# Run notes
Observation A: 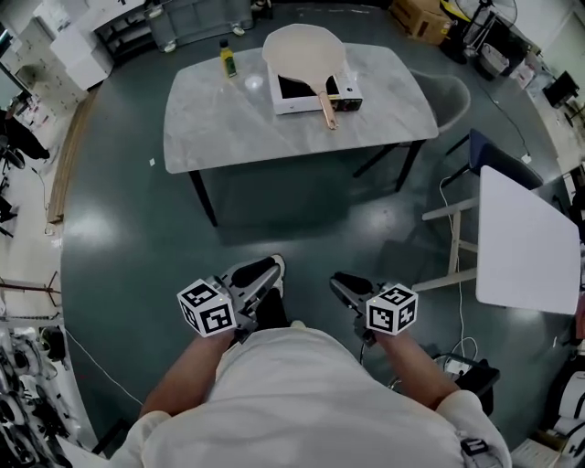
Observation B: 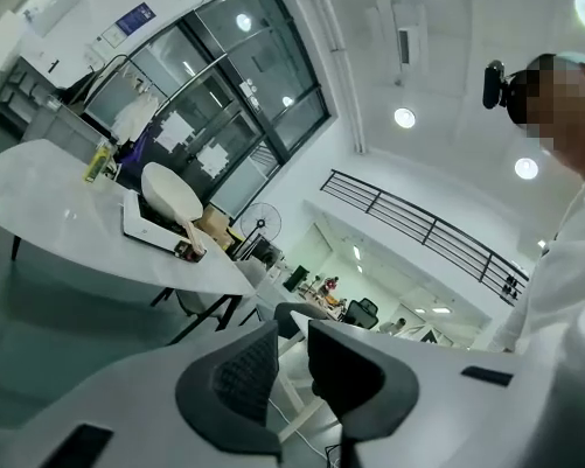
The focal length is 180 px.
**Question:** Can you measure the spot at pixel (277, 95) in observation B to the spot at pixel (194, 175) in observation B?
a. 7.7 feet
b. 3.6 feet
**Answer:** a.

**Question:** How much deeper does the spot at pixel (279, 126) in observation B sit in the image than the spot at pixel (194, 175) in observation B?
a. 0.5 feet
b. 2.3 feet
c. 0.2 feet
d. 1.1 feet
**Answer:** b.

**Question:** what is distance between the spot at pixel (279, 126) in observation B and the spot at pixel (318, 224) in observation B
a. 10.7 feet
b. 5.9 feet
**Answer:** a.

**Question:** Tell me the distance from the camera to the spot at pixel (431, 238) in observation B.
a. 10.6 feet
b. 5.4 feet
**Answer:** a.

